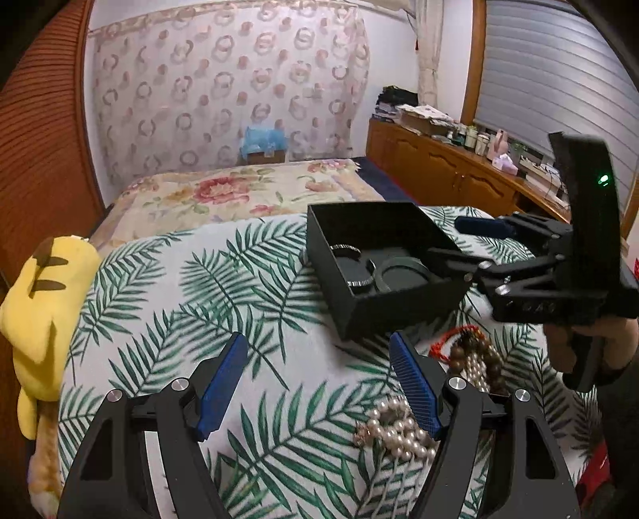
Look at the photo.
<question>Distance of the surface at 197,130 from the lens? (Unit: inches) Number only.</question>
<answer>60.1</answer>
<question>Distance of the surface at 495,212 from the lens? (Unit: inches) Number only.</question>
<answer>42.5</answer>
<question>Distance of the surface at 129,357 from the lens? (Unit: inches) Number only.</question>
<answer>6.2</answer>
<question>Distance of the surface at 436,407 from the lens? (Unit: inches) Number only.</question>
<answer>2.6</answer>
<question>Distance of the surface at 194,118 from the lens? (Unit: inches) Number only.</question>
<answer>57.2</answer>
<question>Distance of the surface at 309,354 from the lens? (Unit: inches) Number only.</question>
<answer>7.3</answer>
